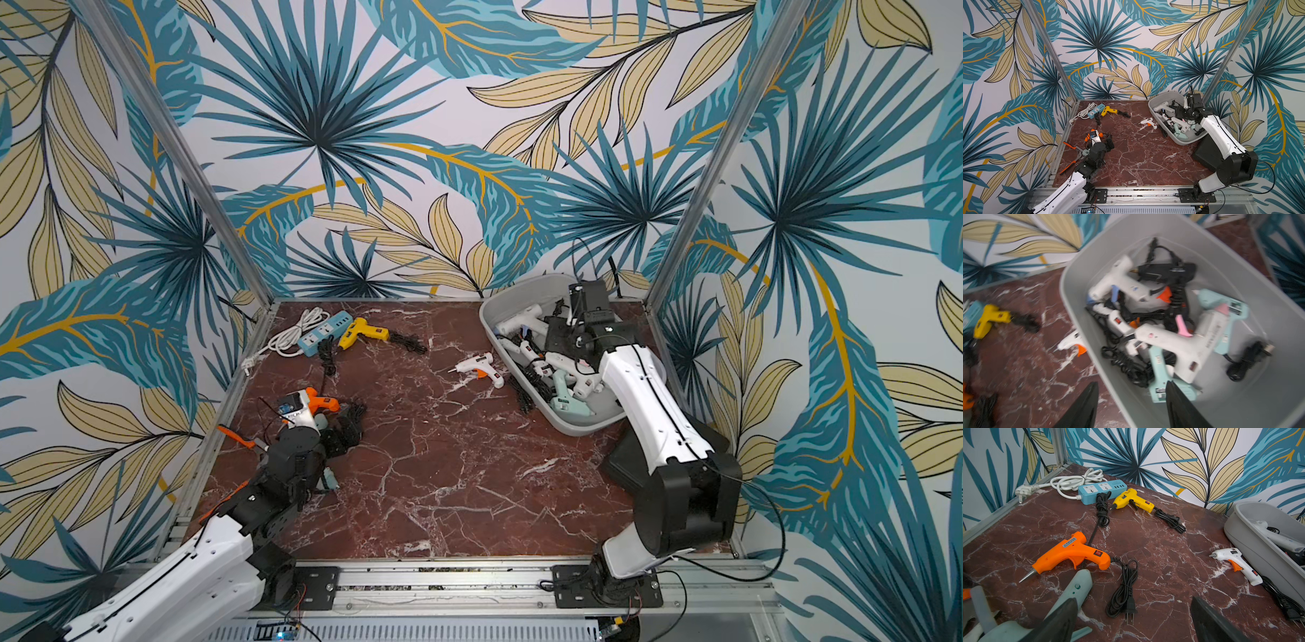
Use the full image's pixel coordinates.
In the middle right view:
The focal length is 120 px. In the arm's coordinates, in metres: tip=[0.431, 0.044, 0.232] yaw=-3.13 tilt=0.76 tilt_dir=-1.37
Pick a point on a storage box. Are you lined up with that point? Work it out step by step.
Storage box: pixel (1231, 261)
Spot straight below the gripper: (1145, 368)
Offset right in the picture ≈ 0.175 m
Offset up in the picture ≈ 0.192 m
Picture right, in the arm's axes = (cos(yaw), sin(yaw)) = (cos(-3.13), sin(-3.13)) = (-1.000, -0.012)
Picture up, in the arm's axes = (-sin(yaw), cos(yaw)) = (0.012, -1.000)
Move = offset right · picture right + offset up · picture up = 0.175 · (-1.000, -0.012) + 0.192 · (0.012, -1.000) = (-0.173, -0.194) m
Goal = tip + move = (0.431, 0.044) + (-0.173, -0.194) = (0.258, -0.150) m
Length of the move = √((-0.173)² + (-0.194)²) = 0.260 m
Lined up (within 0.02 m)? 0.260 ≥ 0.02, so no
